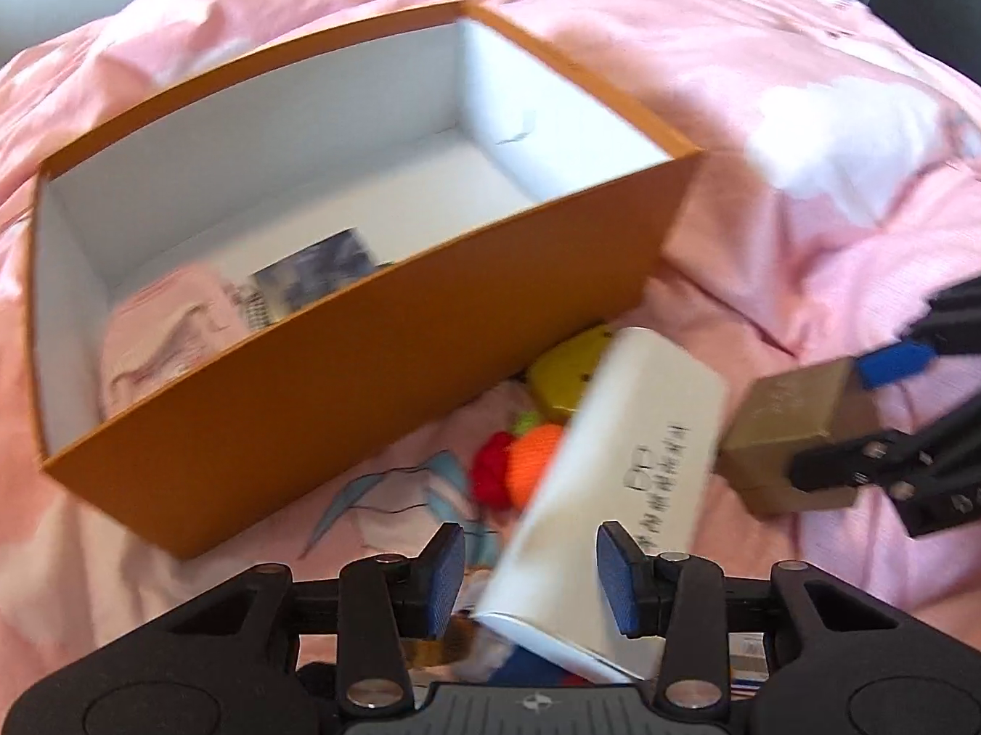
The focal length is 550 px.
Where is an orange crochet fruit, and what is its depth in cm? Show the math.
Position in the image: (531, 453)
Edge pixels: (509, 493), (545, 424)
Span in pixels = sqrt((545 - 509)^2 + (493 - 424)^2) = 78 px
Actual span ≈ 3.4 cm
Distance from the camera = focal length * actual span / span in pixels = 550 * 3.4 / 78 = 24.0 cm
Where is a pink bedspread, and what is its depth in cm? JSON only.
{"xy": [862, 178], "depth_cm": 25.7}
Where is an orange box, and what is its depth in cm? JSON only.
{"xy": [519, 191], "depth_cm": 32.5}
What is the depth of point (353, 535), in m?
0.218
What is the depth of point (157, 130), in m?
0.215
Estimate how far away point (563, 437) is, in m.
0.231
